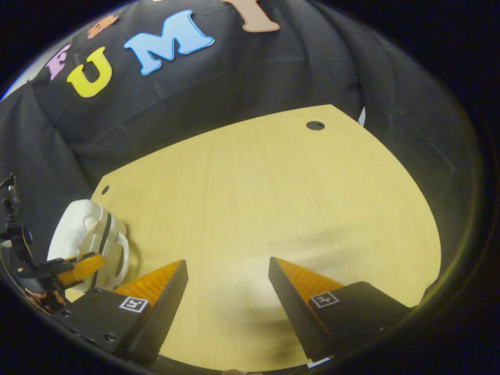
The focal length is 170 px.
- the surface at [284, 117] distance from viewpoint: 48.5cm
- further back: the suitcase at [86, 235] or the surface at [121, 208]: the surface at [121, 208]
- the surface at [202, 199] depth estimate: 34.6cm
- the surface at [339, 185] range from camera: 28.8cm
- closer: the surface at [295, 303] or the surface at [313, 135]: the surface at [295, 303]
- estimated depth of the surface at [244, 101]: 58.0cm
